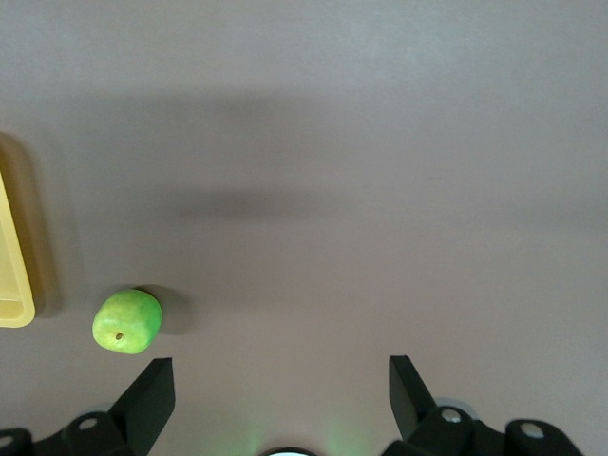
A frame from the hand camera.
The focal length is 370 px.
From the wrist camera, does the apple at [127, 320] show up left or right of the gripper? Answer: left
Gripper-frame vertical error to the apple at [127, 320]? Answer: 8.4 centimeters down
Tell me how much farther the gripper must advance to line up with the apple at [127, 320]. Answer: about 27.8 centimeters
